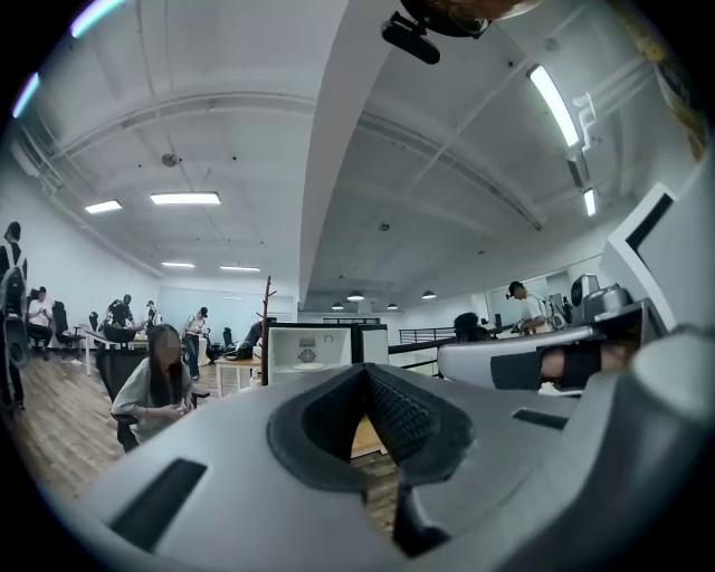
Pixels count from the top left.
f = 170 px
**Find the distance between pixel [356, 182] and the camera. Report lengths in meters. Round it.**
2.53m.

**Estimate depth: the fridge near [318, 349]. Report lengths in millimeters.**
900mm.

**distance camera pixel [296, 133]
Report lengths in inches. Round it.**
67in.

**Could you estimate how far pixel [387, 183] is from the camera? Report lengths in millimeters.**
2546mm.

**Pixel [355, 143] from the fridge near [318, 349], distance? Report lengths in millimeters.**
2418mm.

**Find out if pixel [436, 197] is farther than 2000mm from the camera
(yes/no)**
Yes.

